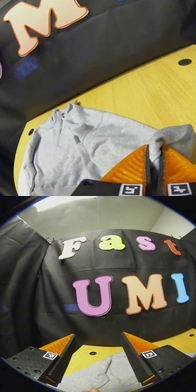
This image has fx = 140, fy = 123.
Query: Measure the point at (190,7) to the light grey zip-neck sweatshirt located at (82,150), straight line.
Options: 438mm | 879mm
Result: 879mm
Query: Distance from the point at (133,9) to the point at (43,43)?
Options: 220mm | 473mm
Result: 473mm
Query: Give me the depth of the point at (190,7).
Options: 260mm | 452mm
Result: 452mm
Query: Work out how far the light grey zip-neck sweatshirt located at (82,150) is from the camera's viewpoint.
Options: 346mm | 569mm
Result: 346mm
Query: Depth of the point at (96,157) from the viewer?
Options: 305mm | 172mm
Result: 305mm
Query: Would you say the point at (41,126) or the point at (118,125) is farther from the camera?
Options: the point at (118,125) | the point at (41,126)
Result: the point at (41,126)
